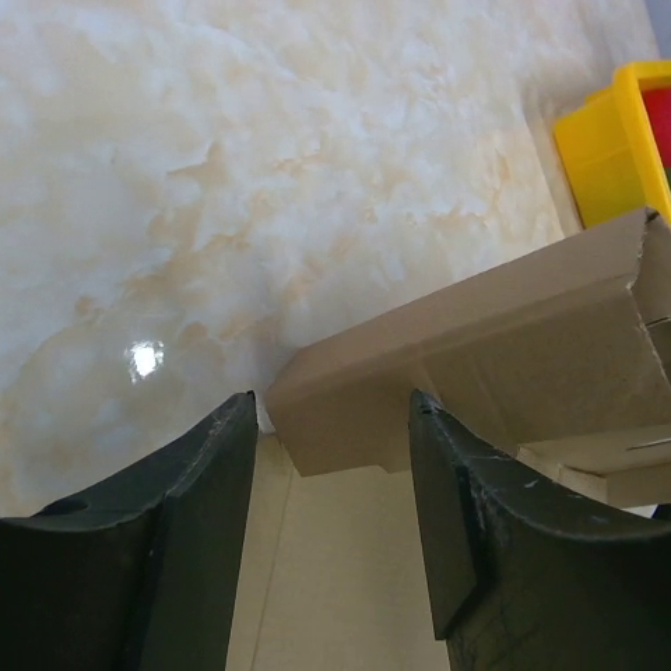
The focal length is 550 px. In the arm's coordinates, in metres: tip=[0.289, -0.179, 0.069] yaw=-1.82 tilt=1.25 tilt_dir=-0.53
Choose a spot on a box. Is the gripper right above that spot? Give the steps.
Box: pixel (597, 357)
Going straight down, the gripper lands at: (231, 425)
Gap right in the image ≈ 0.025 m
Gap up in the image ≈ 0.006 m
Image right, in the arm's axes = (cos(yaw), sin(yaw)) = (cos(-1.82), sin(-1.82)) = (-0.247, -0.969)
Image up, in the arm's axes = (-sin(yaw), cos(yaw)) = (0.969, -0.247)
Move = gap right * image right + gap up * image up = 0.025 * (-0.247, -0.969) + 0.006 * (0.969, -0.247) = (0.000, -0.026) m
Target = tip + move = (0.289, -0.179) + (0.000, -0.026) = (0.289, -0.205) m
Distance to move = sqrt(0.000^2 + (-0.026)^2) = 0.026 m
Lined up (within 0.02 m)? 0.026 >= 0.02, so no
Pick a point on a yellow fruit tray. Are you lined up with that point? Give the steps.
Yellow fruit tray: pixel (607, 147)
Going straight down, the gripper lands at: (231, 425)
Gap right in the image ≈ 0.252 m
Gap up in the image ≈ 0.201 m
Image right, in the arm's axes = (cos(yaw), sin(yaw)) = (cos(-1.82), sin(-1.82)) = (-0.247, -0.969)
Image up, in the arm's axes = (-sin(yaw), cos(yaw)) = (0.969, -0.247)
Move = gap right * image right + gap up * image up = 0.252 * (-0.247, -0.969) + 0.201 * (0.969, -0.247) = (0.133, -0.294) m
Target = tip + move = (0.289, -0.179) + (0.133, -0.294) = (0.422, -0.473) m
Distance to move = sqrt(0.133^2 + (-0.294)^2) = 0.323 m
Lined up (within 0.02 m)? 0.323 >= 0.02, so no
